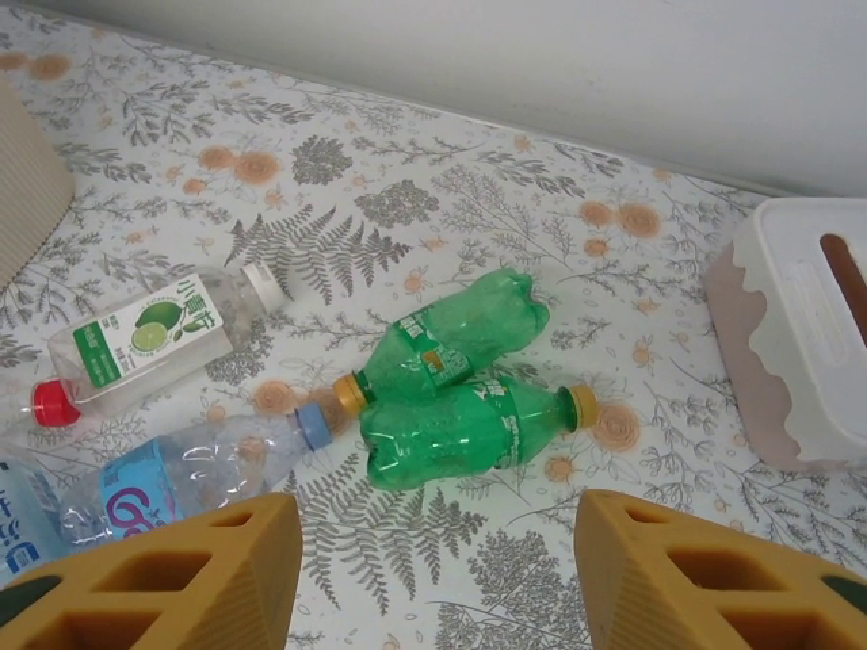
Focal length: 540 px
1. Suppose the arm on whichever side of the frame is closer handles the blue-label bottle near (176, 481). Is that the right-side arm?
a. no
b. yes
a
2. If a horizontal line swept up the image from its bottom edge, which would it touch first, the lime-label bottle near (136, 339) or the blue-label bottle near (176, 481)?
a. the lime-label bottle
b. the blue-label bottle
b
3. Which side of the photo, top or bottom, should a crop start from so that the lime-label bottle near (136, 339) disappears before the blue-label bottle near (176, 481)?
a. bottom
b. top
b
